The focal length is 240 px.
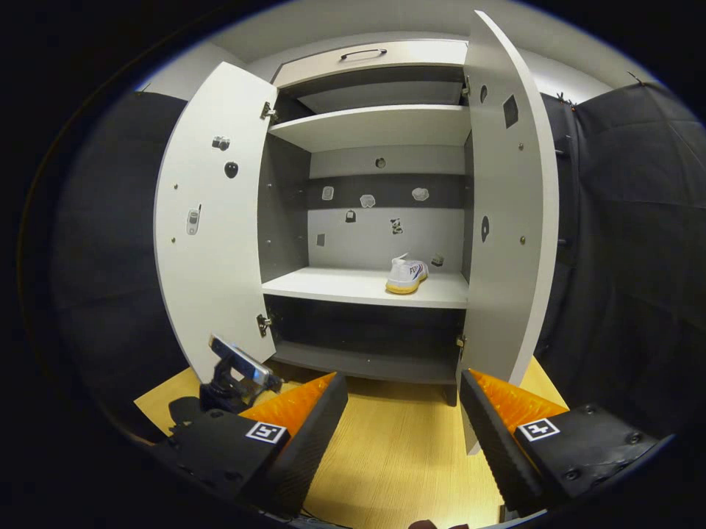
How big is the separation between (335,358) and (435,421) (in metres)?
0.302

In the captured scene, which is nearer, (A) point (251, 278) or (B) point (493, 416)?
(B) point (493, 416)

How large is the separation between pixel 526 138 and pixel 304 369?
0.801 meters

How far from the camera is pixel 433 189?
628 millimetres

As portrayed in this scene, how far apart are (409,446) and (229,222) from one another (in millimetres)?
640

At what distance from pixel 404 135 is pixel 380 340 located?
643 millimetres

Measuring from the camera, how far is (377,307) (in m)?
0.745

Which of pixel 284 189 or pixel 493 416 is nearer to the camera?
pixel 493 416

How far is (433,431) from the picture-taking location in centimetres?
38.0

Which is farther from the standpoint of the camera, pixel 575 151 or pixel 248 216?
pixel 575 151

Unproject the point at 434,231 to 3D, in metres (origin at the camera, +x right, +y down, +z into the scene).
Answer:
(0.237, -0.113, 0.652)

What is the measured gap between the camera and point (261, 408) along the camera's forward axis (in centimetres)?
9.3

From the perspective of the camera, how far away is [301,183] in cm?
69.8

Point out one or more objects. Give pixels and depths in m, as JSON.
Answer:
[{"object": "placed shoe", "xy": [407, 275], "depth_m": 0.463}]

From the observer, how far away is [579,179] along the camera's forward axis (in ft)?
1.942

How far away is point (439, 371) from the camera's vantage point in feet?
1.473

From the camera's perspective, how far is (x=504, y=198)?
0.674ft

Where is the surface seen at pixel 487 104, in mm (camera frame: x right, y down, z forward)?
(167, -259, 214)
